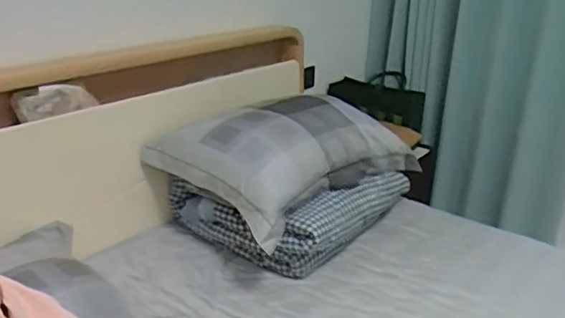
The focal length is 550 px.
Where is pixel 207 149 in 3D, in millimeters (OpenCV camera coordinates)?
(-205, -27, 1502)

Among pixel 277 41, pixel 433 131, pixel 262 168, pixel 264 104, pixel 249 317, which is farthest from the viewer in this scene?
pixel 433 131

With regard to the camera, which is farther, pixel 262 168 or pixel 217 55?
pixel 217 55

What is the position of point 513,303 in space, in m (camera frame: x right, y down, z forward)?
(0.553, 0.347, 1.316)

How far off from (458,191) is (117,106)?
1.690 metres

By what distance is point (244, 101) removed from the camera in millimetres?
1743

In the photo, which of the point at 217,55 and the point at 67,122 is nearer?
the point at 67,122

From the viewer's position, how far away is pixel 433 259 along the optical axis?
4.947ft

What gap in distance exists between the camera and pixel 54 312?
38.55 inches

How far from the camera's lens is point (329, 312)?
4.126ft

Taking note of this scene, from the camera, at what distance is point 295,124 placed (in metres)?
1.417

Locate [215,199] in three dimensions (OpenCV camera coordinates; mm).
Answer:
(-177, 107, 1448)

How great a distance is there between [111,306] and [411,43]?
2048mm

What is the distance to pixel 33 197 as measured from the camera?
1.459 meters

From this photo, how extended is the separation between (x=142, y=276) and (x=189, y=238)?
24.8cm

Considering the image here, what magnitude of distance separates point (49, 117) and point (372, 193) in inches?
36.19

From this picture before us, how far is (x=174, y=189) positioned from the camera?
158.8 cm

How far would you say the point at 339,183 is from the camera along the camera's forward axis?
1486 mm

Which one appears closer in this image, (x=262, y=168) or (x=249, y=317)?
(x=249, y=317)

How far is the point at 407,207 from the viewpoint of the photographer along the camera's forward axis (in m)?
1.788

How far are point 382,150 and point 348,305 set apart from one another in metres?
0.635

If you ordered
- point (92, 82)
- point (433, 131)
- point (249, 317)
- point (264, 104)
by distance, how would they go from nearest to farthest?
point (249, 317) < point (92, 82) < point (264, 104) < point (433, 131)

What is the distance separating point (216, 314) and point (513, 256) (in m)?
0.848
